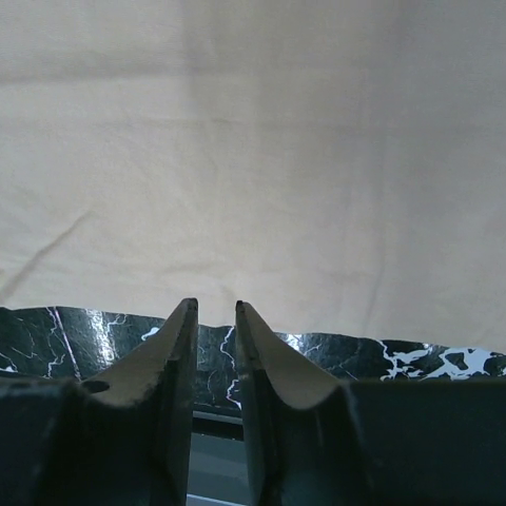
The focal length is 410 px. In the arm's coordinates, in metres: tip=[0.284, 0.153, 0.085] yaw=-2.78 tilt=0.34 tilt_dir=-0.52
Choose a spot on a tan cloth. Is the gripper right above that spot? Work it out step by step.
Tan cloth: at (333, 163)
Where the gripper would land: (248, 210)
Offset right in the image ≈ 0.038 m
Offset up in the image ≈ 0.028 m
Image right, in the arm's axes = (cos(yaw), sin(yaw)) = (cos(-2.78), sin(-2.78)) = (-0.935, -0.354)
Image up, in the arm's axes = (-sin(yaw), cos(yaw)) = (0.354, -0.935)
Move = offset right × image right + offset up × image up = 0.038 × (-0.935, -0.354) + 0.028 × (0.354, -0.935) = (-0.026, -0.040) m
Target = tip + move = (0.284, 0.153) + (-0.026, -0.040) = (0.258, 0.113) m
Length of the move = √((-0.026)² + (-0.040)²) = 0.048 m
Lined up (within 0.02 m)? 0.048 ≥ 0.02, so no
